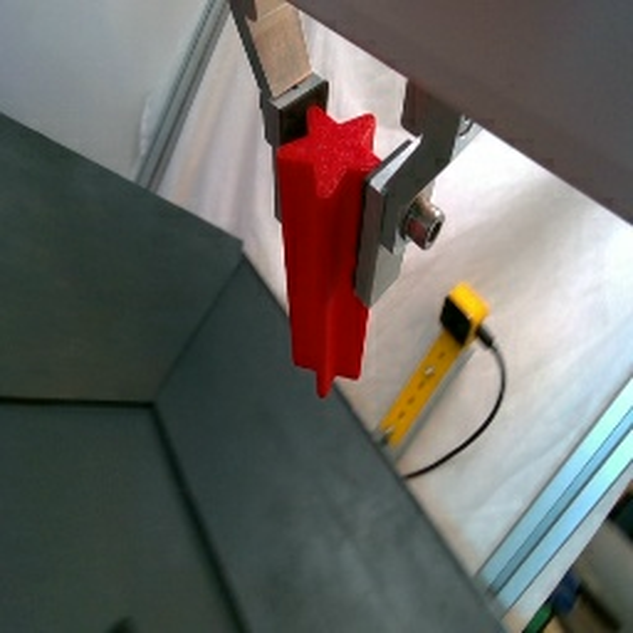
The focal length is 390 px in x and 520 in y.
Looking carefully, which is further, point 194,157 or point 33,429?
point 194,157

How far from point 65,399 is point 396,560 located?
1.223ft

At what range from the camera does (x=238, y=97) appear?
83.3cm

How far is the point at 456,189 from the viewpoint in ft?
1.77

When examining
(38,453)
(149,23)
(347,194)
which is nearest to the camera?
(347,194)

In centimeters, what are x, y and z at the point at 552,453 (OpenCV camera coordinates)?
(28.1, 11.6, 44.2)

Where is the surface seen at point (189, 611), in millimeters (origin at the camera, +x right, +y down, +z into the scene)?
(-111, 203, 354)

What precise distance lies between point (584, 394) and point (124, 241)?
554 millimetres

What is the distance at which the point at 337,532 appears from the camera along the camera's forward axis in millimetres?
412

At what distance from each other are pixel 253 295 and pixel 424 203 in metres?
0.49

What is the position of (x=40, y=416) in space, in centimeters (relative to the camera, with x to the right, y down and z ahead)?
(-27.0, 7.4, 38.7)

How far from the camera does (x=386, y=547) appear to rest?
40.5 centimetres

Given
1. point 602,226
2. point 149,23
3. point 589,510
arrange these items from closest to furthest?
1. point 589,510
2. point 602,226
3. point 149,23

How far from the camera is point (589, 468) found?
40.1 centimetres

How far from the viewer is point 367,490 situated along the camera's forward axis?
1.431ft

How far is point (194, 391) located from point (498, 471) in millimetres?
388

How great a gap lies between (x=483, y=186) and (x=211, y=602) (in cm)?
49.8

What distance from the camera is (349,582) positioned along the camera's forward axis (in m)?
0.39

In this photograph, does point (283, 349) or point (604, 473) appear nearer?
point (604, 473)

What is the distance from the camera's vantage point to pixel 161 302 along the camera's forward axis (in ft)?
1.66

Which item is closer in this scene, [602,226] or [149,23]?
[602,226]

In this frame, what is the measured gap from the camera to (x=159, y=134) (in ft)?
3.06

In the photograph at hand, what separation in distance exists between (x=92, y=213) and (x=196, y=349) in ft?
0.59
